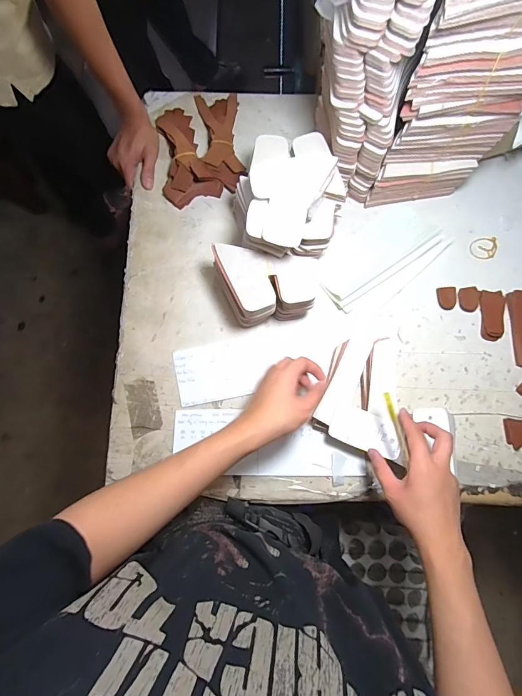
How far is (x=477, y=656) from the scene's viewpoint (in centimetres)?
35.1

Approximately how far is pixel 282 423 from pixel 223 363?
0.189 meters

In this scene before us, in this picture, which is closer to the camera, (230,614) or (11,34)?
(230,614)

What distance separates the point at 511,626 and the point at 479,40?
1685 millimetres

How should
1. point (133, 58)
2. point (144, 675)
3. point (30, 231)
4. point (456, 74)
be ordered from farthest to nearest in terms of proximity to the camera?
1. point (30, 231)
2. point (133, 58)
3. point (456, 74)
4. point (144, 675)

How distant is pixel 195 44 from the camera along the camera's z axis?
4.864ft

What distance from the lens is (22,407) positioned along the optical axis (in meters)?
1.492

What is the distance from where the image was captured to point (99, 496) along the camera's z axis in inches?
13.88

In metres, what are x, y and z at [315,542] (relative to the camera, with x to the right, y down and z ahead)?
(0.065, 0.231, 0.435)

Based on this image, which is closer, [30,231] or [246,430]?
[246,430]

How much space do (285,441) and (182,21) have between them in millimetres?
1634

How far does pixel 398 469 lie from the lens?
0.520 metres

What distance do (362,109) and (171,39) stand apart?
4.335 ft

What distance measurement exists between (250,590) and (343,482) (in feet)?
0.900

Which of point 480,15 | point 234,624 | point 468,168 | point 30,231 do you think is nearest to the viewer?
point 234,624

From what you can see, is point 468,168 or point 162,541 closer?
point 162,541

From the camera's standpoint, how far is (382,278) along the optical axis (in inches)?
24.15

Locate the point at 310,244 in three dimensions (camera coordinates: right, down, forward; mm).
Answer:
(74, -156, 554)

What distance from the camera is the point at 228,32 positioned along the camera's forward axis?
1772 mm

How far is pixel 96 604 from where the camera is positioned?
249 mm

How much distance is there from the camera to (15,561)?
0.284 metres

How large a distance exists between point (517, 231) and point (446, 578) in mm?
569

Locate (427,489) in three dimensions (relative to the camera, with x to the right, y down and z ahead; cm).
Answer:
(19.9, 16.9, 43.9)
